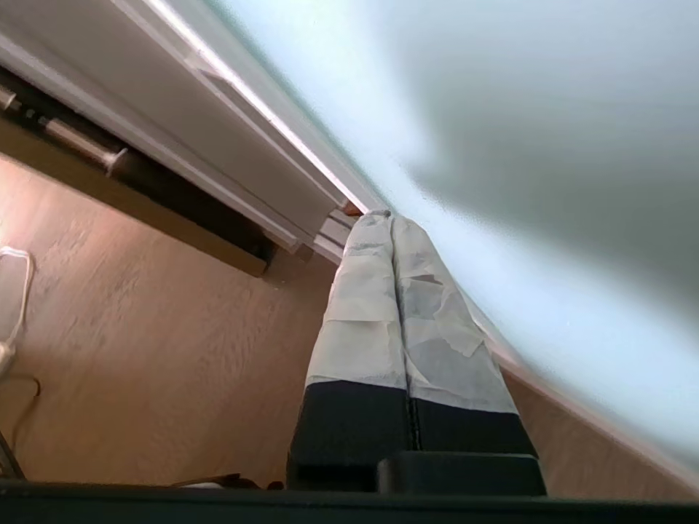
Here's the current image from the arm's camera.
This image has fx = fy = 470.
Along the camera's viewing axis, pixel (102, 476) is 1.13 m out.
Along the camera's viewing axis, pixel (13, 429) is 1.33 m out.
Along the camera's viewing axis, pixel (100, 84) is 0.56 m out.
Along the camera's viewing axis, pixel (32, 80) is 0.57 m out.
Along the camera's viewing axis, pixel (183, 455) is 1.04 m out.
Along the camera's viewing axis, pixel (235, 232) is 1.03 m out.
